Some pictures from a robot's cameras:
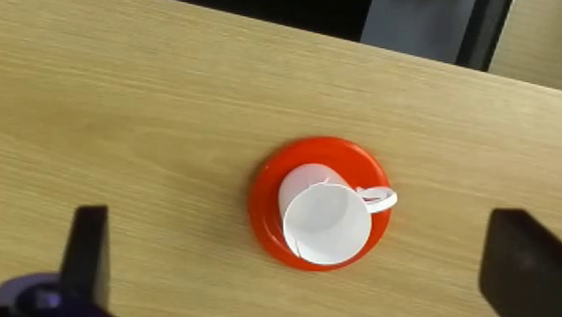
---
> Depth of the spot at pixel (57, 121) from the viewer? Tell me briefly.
Close to 639 millimetres.
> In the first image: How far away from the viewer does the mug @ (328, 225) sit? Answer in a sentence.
The camera is 607 millimetres from the mug @ (328, 225).
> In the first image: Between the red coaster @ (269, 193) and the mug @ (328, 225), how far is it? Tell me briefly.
About 86 millimetres apart.
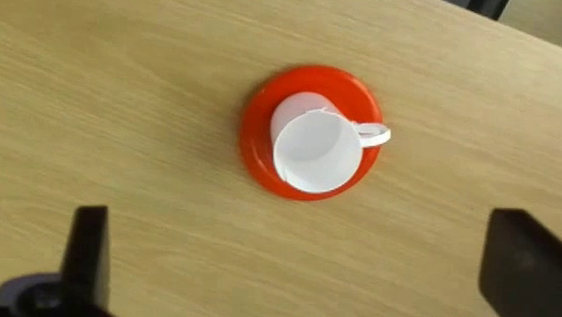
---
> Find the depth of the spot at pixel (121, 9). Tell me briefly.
622 millimetres, roughly.
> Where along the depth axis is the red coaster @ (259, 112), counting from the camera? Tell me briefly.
663 millimetres or so.
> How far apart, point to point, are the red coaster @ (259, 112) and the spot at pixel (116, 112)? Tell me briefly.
Somewhere around 138 millimetres.
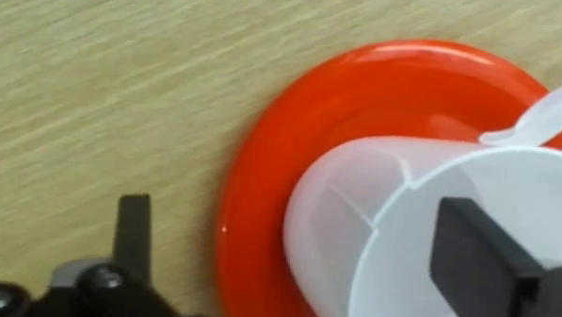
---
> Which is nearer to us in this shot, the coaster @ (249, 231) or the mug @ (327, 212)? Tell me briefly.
The mug, I think.
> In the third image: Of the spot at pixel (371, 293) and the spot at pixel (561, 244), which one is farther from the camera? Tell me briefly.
the spot at pixel (371, 293)
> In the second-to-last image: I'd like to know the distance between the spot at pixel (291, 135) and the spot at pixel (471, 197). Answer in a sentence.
I get 229 millimetres.
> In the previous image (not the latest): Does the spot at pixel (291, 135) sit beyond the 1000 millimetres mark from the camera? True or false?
False.
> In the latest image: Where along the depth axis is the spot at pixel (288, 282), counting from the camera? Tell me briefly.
Close to 240 millimetres.
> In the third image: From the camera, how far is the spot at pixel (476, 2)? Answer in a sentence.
I'd say 249 millimetres.
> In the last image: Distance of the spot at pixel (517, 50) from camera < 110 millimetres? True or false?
False.
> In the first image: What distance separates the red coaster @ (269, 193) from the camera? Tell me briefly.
671 millimetres or so.
